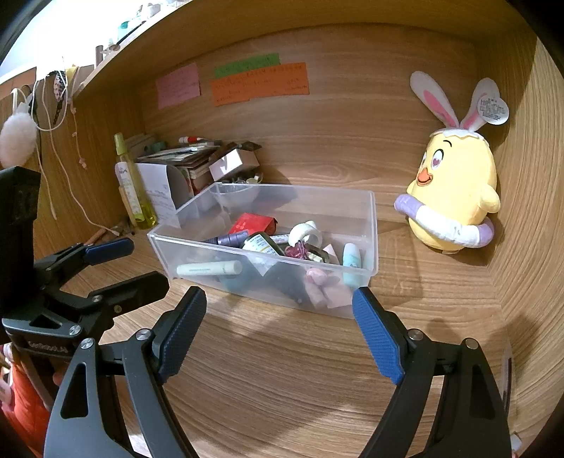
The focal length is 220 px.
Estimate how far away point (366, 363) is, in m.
0.160
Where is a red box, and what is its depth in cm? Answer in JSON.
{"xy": [253, 223], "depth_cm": 32.5}
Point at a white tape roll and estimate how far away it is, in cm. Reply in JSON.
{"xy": [302, 229], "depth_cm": 26.4}
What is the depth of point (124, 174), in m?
0.351
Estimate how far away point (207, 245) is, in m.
0.210
